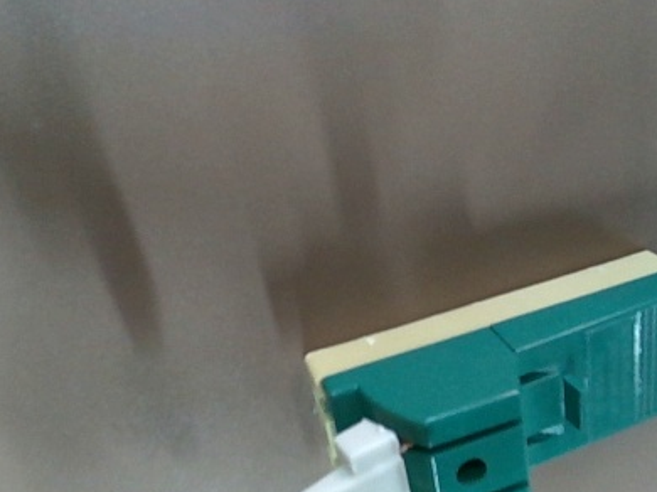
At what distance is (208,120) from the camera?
16.6 cm

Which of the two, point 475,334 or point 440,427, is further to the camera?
point 475,334

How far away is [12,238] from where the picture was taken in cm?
16.3

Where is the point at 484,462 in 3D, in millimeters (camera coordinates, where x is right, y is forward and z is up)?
(40, 164, -56)

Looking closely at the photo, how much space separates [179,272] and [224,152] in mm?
34

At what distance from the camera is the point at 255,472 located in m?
0.202

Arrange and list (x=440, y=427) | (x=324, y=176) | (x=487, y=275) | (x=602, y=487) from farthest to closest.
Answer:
(x=602, y=487) → (x=487, y=275) → (x=324, y=176) → (x=440, y=427)

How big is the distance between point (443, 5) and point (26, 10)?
10.0 centimetres

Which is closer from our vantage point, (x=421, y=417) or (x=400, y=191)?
(x=421, y=417)

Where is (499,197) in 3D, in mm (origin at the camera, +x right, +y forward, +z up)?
(50, 193, 14)

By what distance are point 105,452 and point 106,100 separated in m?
0.100

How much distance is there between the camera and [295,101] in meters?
0.170

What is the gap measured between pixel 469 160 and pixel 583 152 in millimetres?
37

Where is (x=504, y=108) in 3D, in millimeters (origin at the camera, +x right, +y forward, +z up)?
(49, 185, 38)

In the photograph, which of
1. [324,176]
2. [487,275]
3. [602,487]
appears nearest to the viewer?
[324,176]

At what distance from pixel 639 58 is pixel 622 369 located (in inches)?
3.57

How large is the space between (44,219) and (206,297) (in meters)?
0.045

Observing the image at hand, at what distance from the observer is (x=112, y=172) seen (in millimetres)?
164

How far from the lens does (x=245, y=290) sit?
0.598ft

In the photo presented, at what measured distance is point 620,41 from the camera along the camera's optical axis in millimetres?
187

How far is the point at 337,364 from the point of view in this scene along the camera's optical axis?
184 millimetres

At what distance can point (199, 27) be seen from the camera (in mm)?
160
